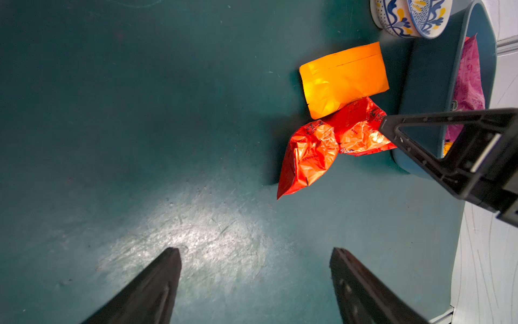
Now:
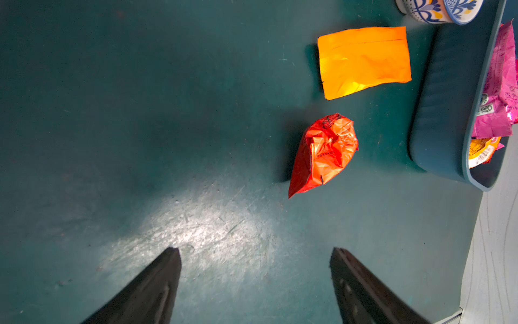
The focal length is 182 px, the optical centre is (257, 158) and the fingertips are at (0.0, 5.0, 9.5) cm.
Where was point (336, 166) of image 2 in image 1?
[320, 168]
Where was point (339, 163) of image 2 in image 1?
[322, 165]
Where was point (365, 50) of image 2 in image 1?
[344, 71]
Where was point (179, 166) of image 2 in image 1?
[173, 171]
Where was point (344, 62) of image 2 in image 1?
[325, 85]
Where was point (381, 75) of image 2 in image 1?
[360, 91]
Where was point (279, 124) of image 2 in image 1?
[266, 131]
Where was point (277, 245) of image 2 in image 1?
[268, 245]
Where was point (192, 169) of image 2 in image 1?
[186, 174]
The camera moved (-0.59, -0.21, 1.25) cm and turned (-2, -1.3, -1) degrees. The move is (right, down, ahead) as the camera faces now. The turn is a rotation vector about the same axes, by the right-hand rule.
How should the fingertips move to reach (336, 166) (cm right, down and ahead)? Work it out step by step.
In image 1: (320, 168)
Lens distortion: small
Without the rotation = (320, 168) rotated by (2, 1.3, 1) degrees = (324, 163)
Parallax in x = 324 − 336 = -12 px
Pixels from centre = 324 − 257 = 67 px
Depth = (focal length × move right − pixels from centre × move ahead) / parallax = (182 × (-0.59) − 67 × 1.25) / (-12) = (-107.38 − 83.75) / (-12) = -191.13 / (-12) = 15.9 cm
Right of the camera = (x − centre x) × depth / focal length = (336 − 257) × 15.9 / 182 = 6.9 cm
Down from the camera = (y − centre y) × depth / focal length = (166 − 158) × 15.9 / 182 = 0.7 cm
Offset = (right, down, depth) − fingertips = (6.9, 0.7, 15.9) − (0.0, 5.0, 9.5) = (6.9, -4.3, 6.4) cm
Is that point where the fingertips would close? no
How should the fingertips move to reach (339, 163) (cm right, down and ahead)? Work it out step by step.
In image 1: (322, 165)
Lens distortion: small
Without the rotation = (322, 165) rotated by (2, 1.3, 1) degrees = (327, 160)
Parallax in x = 327 − 339 = -12 px
Pixels from centre = 327 − 257 = 70 px
Depth = (focal length × move right − pixels from centre × move ahead) / parallax = (182 × (-0.59) − 70 × 1.25) / (-12) = (-107.38 − 87.5) / (-12) = -194.88 / (-12) = 16.2 cm
Right of the camera = (x − centre x) × depth / focal length = (339 − 257) × 16.2 / 182 = 7.3 cm
Down from the camera = (y − centre y) × depth / focal length = (163 − 158) × 16.2 / 182 = 0.4 cm
Offset = (right, down, depth) − fingertips = (7.3, 0.4, 16.2) − (0.0, 5.0, 9.5) = (7.3, -4.6, 6.7) cm
Is that point where the fingertips would close? no
